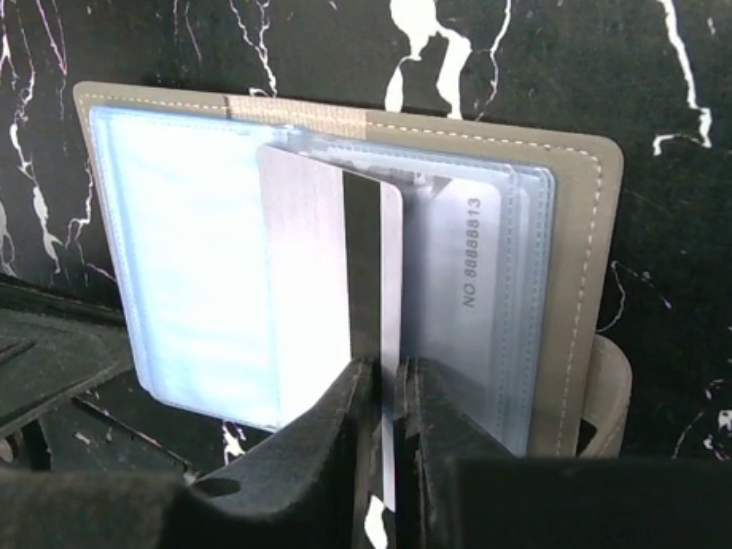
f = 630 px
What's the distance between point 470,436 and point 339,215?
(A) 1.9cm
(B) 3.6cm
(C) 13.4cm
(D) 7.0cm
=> (D) 7.0cm
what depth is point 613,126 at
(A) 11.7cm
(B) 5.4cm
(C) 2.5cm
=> (A) 11.7cm
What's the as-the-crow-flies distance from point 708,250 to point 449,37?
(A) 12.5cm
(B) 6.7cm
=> (B) 6.7cm
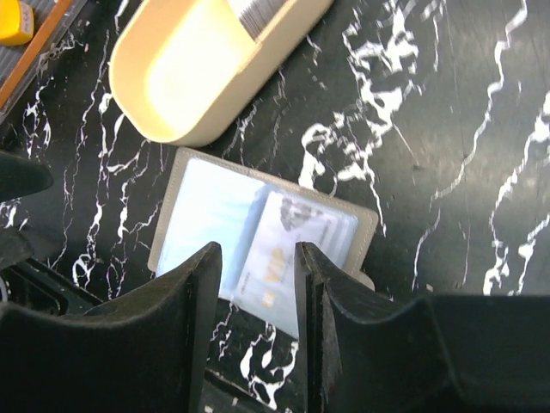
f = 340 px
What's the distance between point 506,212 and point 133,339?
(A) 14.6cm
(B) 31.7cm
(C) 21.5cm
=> (C) 21.5cm
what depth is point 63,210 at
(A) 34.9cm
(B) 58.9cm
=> (A) 34.9cm
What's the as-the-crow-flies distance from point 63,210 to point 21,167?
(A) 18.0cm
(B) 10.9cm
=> (A) 18.0cm
